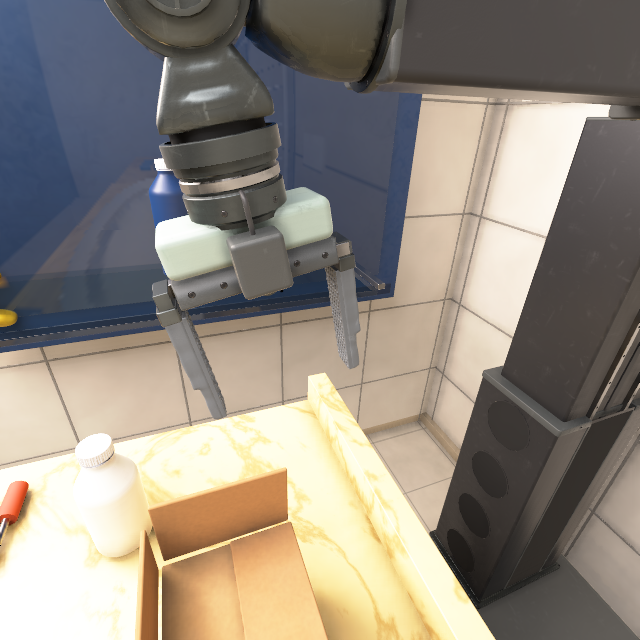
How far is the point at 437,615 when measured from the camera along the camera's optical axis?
416 millimetres

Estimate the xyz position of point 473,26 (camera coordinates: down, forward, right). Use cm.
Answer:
(-15.1, 18.7, 7.9)

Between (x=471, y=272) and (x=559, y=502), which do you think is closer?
(x=559, y=502)

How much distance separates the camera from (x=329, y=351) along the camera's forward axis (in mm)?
1537

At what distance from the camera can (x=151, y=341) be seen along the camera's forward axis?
1.236 metres

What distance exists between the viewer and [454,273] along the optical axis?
1587 millimetres

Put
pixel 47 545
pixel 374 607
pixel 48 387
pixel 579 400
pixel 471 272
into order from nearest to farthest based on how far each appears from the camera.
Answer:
pixel 374 607 → pixel 47 545 → pixel 579 400 → pixel 48 387 → pixel 471 272

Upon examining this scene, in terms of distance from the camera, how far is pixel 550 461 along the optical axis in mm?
734

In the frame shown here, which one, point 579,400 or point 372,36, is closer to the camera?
point 372,36

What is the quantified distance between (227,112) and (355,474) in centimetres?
55.5

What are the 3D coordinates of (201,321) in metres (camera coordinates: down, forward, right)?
(0.005, 1.128, -0.367)

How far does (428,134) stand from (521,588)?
56.29 inches

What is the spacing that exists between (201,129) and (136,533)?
0.541 metres

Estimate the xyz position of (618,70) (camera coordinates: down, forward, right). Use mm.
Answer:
(-150, 218, 179)

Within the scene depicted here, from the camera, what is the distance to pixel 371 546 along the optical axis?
53.1 cm

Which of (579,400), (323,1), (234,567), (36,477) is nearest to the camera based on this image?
(323,1)

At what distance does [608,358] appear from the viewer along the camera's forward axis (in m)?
0.651

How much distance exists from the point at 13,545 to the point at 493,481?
3.028 feet

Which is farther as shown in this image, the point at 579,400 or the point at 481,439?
the point at 481,439

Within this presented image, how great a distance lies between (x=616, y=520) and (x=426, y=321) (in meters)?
0.917

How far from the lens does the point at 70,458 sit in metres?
0.649

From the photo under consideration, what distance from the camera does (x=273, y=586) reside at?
0.360 metres

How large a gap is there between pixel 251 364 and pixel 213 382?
1.165 metres
